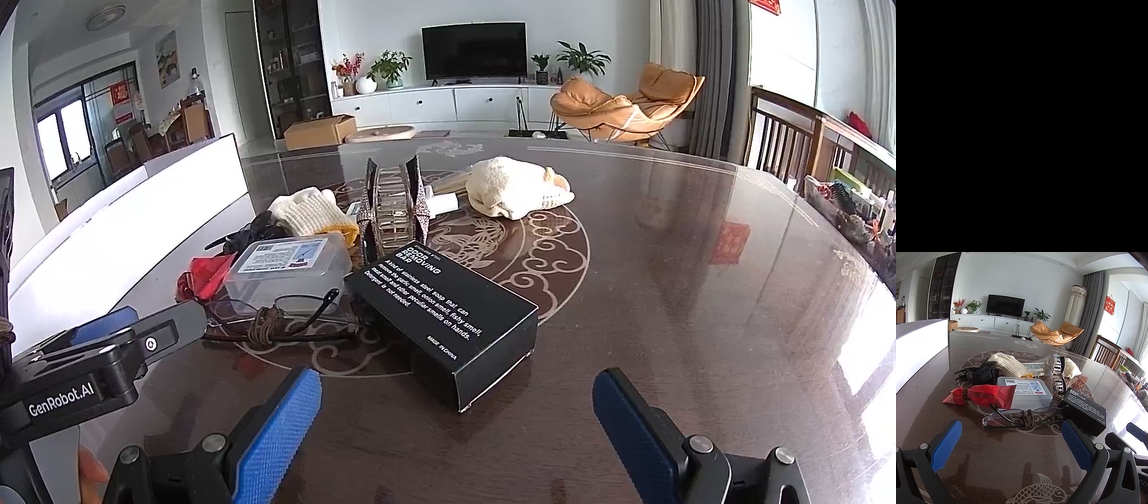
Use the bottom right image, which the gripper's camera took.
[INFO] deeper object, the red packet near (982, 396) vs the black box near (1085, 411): black box
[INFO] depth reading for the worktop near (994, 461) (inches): 4.5
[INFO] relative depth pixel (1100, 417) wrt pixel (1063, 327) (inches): -78.2
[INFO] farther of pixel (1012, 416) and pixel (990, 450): pixel (1012, 416)
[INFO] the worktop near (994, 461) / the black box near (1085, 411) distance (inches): 6.5
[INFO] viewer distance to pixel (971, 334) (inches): 20.4
